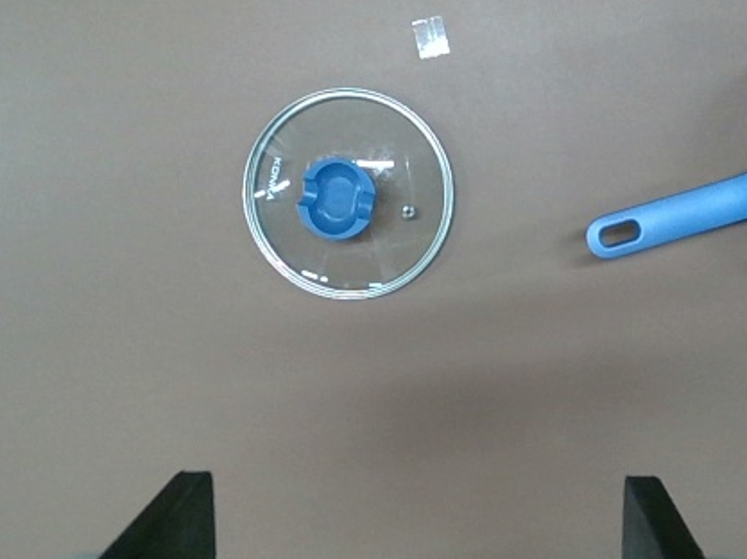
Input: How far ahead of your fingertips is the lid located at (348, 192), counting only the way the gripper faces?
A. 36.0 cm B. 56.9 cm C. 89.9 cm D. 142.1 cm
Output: A
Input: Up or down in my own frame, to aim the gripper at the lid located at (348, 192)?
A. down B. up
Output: B
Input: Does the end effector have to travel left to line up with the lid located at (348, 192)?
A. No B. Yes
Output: B
